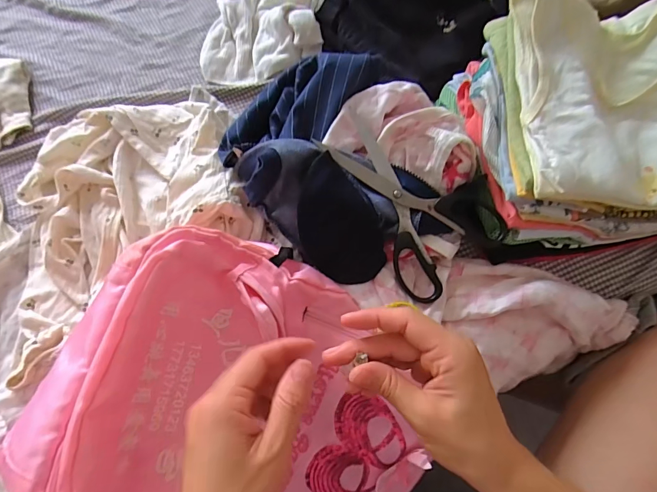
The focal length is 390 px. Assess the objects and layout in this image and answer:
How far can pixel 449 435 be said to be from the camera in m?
0.246

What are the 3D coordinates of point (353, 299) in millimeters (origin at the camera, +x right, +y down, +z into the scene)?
(24, 52, 385)

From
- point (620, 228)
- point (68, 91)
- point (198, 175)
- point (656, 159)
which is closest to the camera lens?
point (656, 159)

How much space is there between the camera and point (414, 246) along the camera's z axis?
1.264ft

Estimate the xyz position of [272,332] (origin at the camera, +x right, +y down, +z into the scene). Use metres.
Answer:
(-0.049, 0.075, 0.341)

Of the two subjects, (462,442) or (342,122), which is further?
(342,122)

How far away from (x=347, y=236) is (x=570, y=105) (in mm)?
224

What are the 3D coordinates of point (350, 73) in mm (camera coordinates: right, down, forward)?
(23, -174, 397)

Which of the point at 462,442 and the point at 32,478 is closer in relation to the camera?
the point at 462,442

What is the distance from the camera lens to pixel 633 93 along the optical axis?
351 millimetres

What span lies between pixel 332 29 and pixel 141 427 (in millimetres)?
504

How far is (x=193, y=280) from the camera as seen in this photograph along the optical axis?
1.118 feet

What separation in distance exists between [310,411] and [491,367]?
0.600 feet

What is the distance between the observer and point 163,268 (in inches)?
12.25

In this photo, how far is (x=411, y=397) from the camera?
0.256 m

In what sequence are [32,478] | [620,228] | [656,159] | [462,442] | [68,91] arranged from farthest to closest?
[68,91], [620,228], [656,159], [32,478], [462,442]

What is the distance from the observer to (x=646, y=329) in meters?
0.388

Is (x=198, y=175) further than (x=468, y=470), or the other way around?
(x=198, y=175)

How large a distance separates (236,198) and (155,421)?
0.731 feet

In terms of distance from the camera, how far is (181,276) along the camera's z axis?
332 mm

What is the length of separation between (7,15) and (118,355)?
2.117 ft

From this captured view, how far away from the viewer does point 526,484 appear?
24.8 cm

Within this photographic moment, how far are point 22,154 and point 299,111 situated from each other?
0.390 meters
